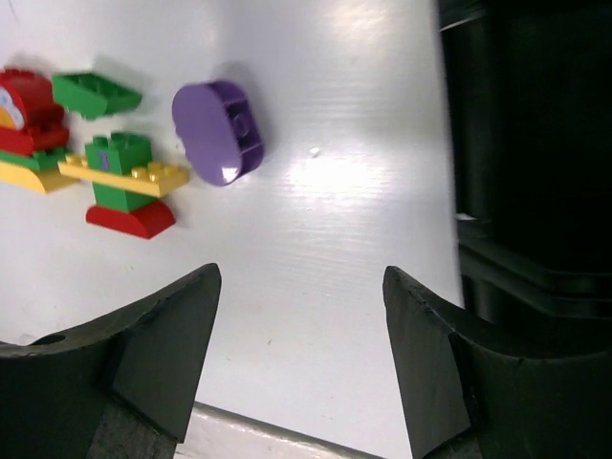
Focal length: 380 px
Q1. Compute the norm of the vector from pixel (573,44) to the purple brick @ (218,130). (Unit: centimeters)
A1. 19 centimeters

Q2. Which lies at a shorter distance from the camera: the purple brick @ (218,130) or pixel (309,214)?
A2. The purple brick @ (218,130)

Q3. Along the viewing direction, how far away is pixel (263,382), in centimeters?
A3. 35 centimeters

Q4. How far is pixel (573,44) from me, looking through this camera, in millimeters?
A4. 171 millimeters

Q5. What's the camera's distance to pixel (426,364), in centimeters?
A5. 9 centimeters

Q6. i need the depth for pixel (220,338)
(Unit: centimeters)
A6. 35 centimeters

